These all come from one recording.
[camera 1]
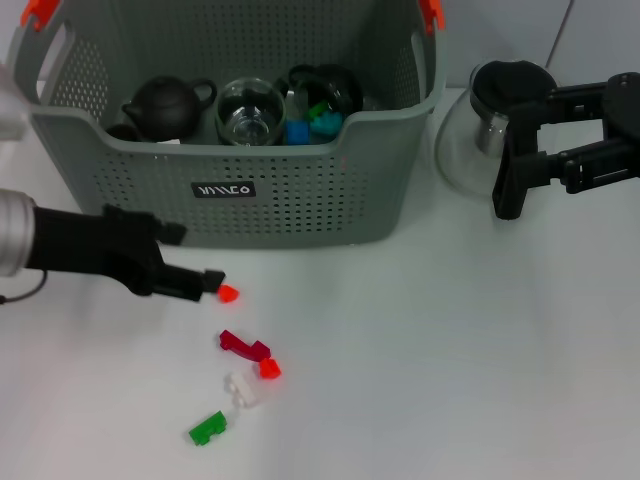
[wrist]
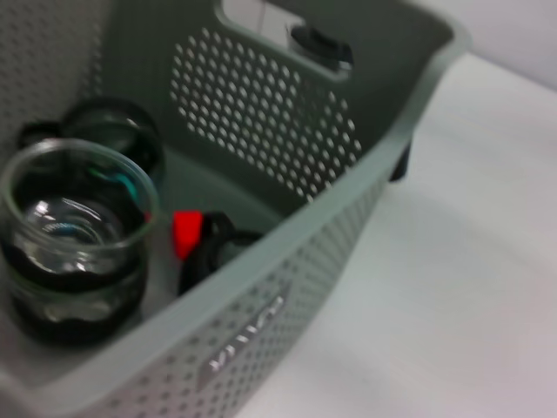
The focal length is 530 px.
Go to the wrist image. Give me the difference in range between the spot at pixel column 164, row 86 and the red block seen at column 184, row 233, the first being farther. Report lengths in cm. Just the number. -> 5.9
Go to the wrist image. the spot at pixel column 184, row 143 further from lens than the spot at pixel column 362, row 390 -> yes
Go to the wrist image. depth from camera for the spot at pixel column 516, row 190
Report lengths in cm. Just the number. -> 53.6
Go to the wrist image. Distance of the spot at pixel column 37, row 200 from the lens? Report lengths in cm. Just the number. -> 28.4
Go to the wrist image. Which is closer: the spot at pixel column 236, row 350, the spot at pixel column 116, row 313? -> spot at pixel column 236, row 350
